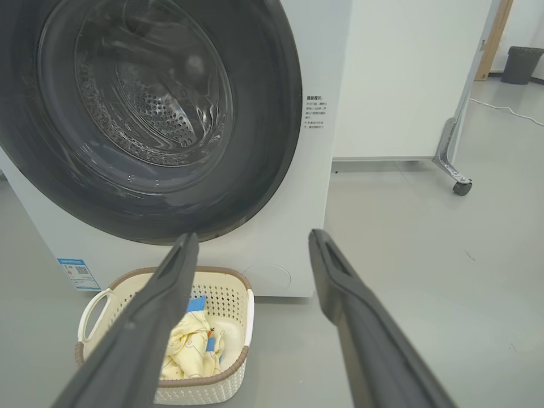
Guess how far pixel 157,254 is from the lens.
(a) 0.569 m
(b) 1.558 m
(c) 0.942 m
(a)
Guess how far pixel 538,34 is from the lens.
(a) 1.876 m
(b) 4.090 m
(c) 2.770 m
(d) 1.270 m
(c)
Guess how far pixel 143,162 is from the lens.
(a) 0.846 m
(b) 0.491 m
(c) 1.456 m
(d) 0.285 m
(b)
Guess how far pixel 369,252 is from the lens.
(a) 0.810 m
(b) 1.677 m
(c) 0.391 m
(a)
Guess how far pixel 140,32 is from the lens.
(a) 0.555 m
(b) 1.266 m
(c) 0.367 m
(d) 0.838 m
(c)
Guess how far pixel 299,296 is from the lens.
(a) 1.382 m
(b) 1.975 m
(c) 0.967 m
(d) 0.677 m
(d)
